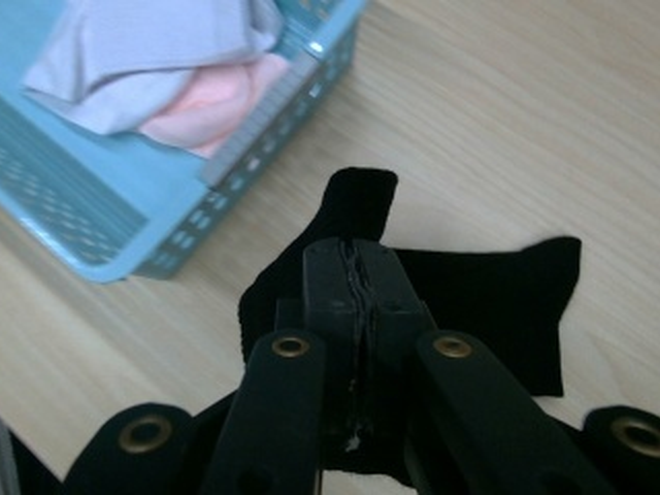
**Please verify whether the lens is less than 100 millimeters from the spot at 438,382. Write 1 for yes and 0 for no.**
1

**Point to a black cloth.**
489,300

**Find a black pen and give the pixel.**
No black pen visible.

